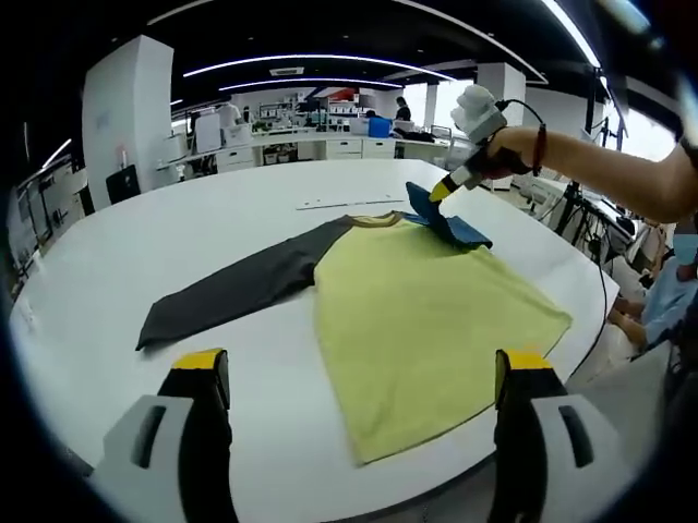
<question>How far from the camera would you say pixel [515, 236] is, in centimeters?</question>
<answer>Around 48.9 cm.</answer>
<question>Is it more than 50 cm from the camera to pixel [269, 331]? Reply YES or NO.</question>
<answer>NO.</answer>
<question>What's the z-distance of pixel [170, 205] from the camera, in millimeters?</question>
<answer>I'd estimate 594 mm.</answer>
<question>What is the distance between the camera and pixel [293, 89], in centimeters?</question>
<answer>Estimated at 541.1 cm.</answer>
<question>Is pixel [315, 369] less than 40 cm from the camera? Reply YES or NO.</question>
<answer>YES.</answer>
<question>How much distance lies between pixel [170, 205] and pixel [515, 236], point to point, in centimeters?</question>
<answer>They're about 107.6 cm apart.</answer>
